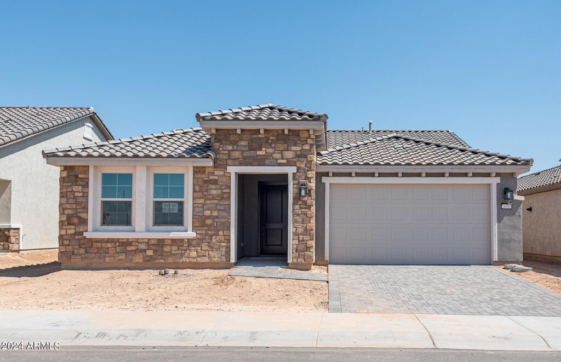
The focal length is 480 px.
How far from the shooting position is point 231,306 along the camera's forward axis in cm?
886

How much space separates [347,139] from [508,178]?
580 centimetres

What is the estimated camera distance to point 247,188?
1470 centimetres

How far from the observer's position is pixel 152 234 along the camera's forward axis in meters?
12.1

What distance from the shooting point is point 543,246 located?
698 inches

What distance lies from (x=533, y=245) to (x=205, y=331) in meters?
16.0

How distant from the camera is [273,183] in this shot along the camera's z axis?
14883 millimetres

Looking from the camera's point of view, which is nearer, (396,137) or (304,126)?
(304,126)

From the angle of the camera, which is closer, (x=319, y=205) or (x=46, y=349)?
(x=46, y=349)

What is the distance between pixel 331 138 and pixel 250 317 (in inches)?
426

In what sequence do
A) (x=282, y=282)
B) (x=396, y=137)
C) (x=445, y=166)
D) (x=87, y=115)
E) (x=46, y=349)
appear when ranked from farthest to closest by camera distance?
(x=87, y=115) → (x=396, y=137) → (x=445, y=166) → (x=282, y=282) → (x=46, y=349)

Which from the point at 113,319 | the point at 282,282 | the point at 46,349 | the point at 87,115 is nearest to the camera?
the point at 46,349

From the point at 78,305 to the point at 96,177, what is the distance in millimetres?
4208

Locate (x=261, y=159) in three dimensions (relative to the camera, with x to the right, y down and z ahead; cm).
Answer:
(-48, -56, 1223)

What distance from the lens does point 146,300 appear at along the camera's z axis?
9.32 metres

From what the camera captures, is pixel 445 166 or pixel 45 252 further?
pixel 45 252

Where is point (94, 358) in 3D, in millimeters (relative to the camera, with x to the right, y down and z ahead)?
(-2251, 2155, 5781)

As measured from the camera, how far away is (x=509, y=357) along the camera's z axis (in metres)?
5.77

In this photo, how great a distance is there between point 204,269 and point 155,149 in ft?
11.0

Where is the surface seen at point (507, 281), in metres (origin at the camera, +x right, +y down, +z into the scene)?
(5.14, 2.28, 10.81)

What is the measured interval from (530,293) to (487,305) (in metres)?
1.74

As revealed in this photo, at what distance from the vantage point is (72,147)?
496 inches

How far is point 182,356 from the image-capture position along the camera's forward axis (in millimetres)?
5895
